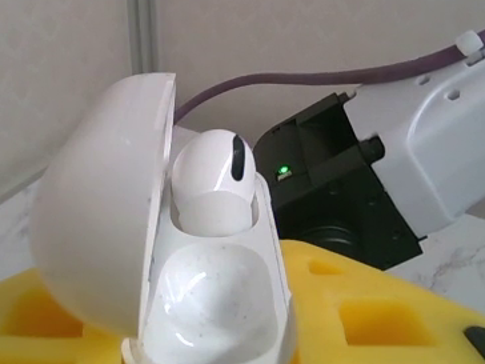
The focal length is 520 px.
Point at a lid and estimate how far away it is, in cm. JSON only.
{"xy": [96, 208], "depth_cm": 6.2}
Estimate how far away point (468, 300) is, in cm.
53.2
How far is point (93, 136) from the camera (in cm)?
6.9
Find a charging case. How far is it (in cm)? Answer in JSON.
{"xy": [200, 311], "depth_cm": 6.8}
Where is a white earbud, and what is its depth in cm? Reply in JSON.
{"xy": [215, 167], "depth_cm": 8.9}
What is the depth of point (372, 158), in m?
0.211
